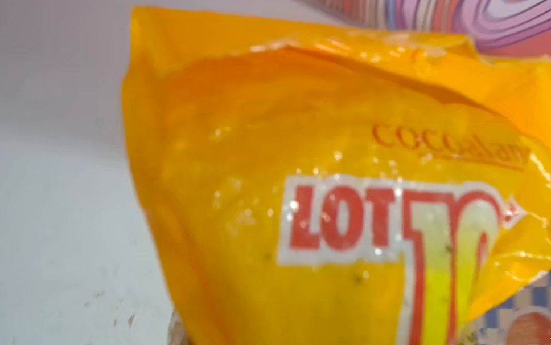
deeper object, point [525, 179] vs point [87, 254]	Point [87, 254].
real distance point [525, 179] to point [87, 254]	36cm.
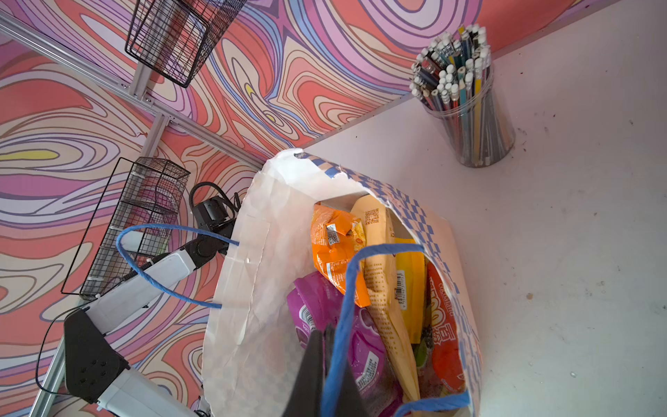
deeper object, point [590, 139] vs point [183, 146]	Point [183, 146].
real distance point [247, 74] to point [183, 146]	38cm.
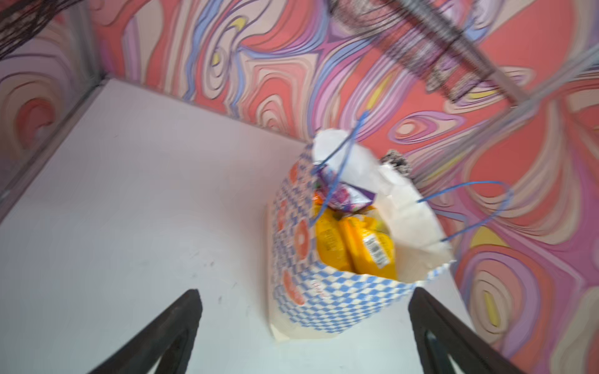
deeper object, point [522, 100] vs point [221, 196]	Point [522, 100].
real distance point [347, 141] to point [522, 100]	75cm.
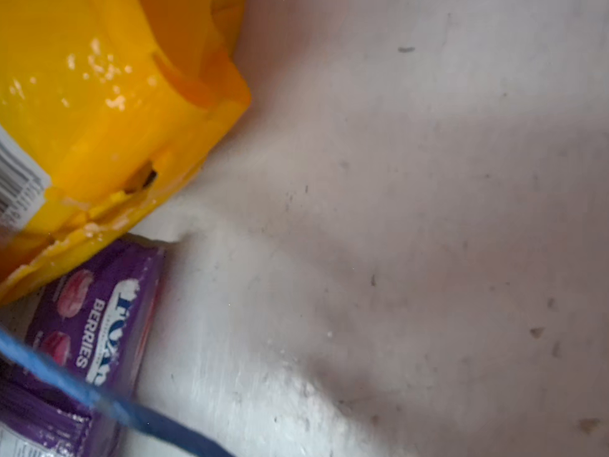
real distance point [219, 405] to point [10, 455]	8cm.
